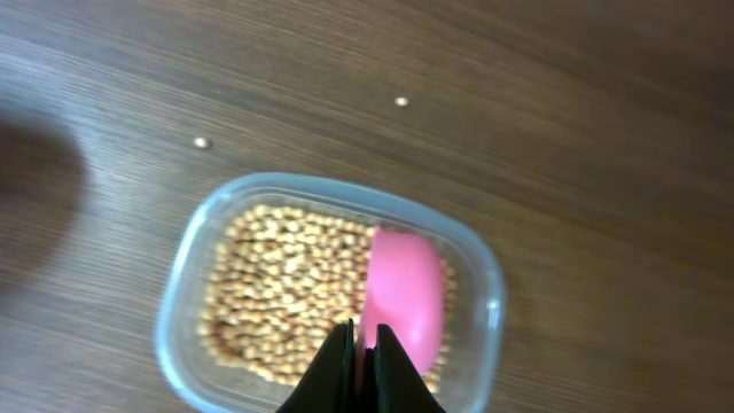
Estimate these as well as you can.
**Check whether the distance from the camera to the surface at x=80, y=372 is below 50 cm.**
Yes.

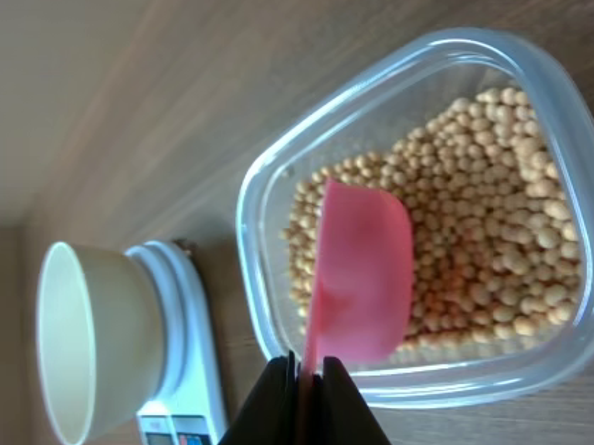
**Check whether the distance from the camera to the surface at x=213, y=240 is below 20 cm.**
No.

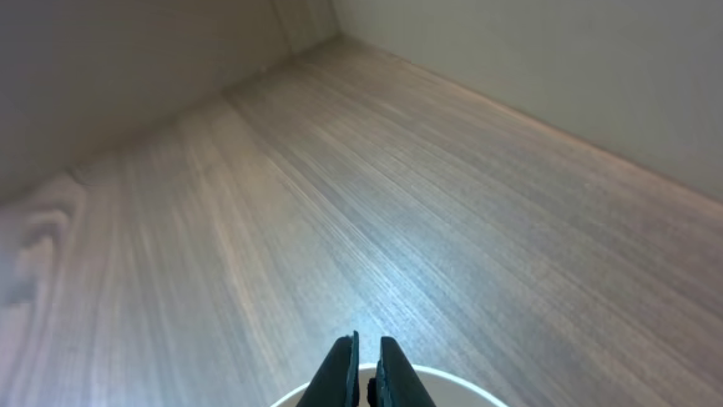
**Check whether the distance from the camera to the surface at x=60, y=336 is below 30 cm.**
No.

